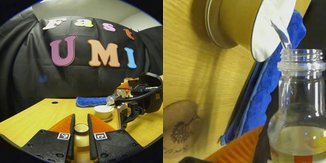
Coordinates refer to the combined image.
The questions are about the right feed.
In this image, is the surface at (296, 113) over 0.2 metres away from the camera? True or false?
false
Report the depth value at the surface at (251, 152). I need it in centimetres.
10.8 centimetres
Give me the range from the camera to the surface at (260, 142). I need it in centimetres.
12.0 centimetres
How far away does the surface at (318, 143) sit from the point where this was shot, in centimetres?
10.5 centimetres
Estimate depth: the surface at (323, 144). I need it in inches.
4.1 inches
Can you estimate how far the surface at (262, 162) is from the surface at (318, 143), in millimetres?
44 millimetres
